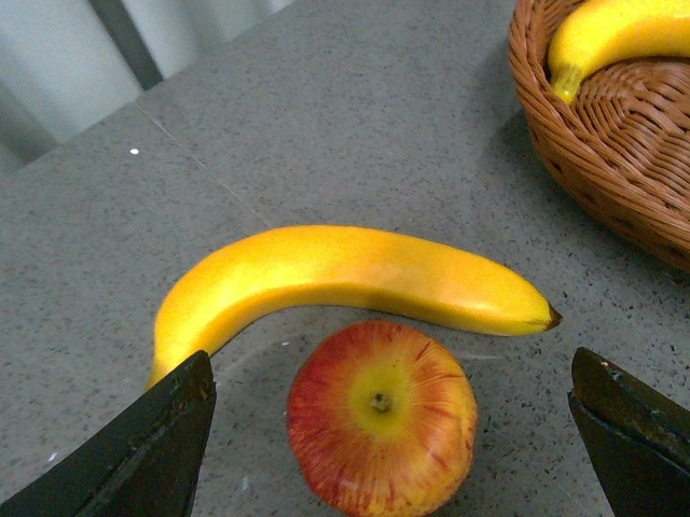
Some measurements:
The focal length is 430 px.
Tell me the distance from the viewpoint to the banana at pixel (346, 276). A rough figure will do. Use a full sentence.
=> Seen from the camera, the banana at pixel (346, 276) lies at a depth of 201 millimeters.
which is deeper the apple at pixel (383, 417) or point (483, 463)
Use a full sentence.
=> Of the apple at pixel (383, 417) and point (483, 463), the more remote from the camera is point (483, 463).
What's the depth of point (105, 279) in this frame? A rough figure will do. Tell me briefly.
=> The distance from the camera to point (105, 279) is 254 millimeters.
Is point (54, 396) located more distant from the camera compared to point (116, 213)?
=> No.
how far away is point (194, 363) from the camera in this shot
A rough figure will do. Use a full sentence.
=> Seen from the camera, point (194, 363) lies at a depth of 90 millimeters.
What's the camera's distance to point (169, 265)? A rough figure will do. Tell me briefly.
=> The scene depth at point (169, 265) is 254 millimeters.
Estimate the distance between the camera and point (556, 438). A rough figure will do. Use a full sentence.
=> Seen from the camera, point (556, 438) lies at a depth of 188 millimeters.
